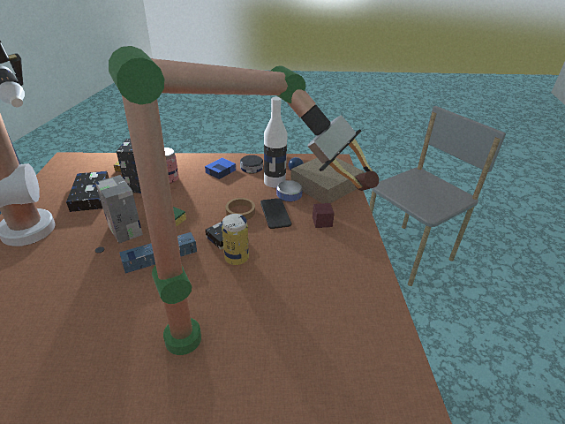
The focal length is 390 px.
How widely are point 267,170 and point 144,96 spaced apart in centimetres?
82.7

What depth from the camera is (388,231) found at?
102.76 inches

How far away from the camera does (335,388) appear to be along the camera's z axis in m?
0.76

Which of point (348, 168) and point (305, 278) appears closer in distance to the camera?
point (305, 278)

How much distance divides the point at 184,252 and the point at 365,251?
49.9 cm

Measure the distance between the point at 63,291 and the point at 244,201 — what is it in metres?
0.56

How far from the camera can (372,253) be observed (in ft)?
3.56

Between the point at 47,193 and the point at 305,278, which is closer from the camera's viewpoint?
the point at 305,278

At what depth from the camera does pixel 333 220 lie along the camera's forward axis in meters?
1.16

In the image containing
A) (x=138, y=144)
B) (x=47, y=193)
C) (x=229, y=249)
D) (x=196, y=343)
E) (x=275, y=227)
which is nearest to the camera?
(x=138, y=144)

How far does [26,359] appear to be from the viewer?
2.609ft

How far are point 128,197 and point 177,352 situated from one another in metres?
0.45

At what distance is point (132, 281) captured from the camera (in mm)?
976

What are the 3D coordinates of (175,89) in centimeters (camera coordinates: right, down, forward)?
(-15.2, -17.3, 55.0)

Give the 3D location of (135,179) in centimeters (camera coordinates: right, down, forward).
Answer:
(-47.8, -10.5, 126.2)

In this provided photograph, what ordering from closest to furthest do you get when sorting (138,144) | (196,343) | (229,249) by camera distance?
1. (138,144)
2. (196,343)
3. (229,249)

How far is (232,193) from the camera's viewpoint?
131.1cm

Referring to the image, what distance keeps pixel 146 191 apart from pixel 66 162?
1.06 metres

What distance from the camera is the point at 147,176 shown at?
22.59 inches

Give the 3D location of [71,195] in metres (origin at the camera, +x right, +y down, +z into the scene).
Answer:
(-0.653, -0.051, 1.205)

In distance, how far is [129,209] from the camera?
1.05m

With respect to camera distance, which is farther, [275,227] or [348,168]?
[348,168]

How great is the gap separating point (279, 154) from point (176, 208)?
0.37 metres
